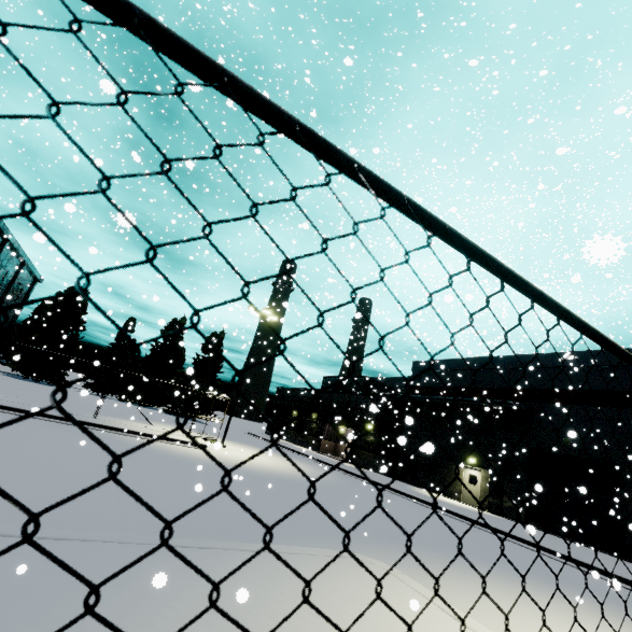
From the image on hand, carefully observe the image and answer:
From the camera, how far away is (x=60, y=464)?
10203 millimetres

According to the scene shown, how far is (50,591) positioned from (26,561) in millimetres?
806

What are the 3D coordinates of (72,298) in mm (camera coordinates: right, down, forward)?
(-36473, -2672, 52883)

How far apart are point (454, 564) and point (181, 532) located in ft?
25.0

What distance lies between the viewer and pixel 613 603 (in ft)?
32.0

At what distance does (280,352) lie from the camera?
0.57 m

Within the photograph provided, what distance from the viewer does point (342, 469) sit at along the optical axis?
90.7 feet

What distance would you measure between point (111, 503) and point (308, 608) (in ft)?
18.1

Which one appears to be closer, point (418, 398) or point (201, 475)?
point (201, 475)

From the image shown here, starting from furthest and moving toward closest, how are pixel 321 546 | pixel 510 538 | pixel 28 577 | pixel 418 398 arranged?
pixel 418 398 > pixel 510 538 > pixel 321 546 > pixel 28 577

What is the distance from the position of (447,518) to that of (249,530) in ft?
43.9

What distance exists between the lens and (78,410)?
2244 centimetres

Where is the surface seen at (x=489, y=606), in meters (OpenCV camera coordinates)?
(3.69, 6.14, 7.30)

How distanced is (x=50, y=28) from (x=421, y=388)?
113ft

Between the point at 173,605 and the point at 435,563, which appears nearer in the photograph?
the point at 173,605

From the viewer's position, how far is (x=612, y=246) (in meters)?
1.56

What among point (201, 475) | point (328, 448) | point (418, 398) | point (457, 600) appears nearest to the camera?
point (457, 600)

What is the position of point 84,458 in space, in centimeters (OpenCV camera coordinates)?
(-759, 466, 1167)

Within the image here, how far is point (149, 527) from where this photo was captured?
7.20m

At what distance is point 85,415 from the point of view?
21145 mm

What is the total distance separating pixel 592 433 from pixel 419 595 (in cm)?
2002

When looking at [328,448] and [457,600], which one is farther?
[328,448]

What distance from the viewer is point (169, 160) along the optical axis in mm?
529
